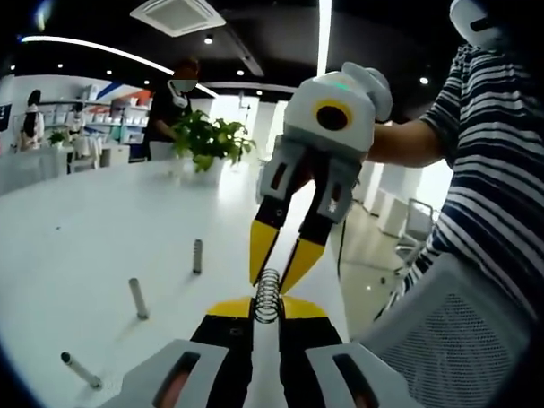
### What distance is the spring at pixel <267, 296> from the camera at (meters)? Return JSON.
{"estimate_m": 0.116}

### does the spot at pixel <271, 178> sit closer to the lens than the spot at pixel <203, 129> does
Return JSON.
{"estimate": true}

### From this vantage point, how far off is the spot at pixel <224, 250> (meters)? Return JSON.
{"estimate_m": 0.348}

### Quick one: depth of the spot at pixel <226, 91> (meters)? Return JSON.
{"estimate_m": 4.813}

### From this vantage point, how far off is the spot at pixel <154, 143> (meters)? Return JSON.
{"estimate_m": 1.162}

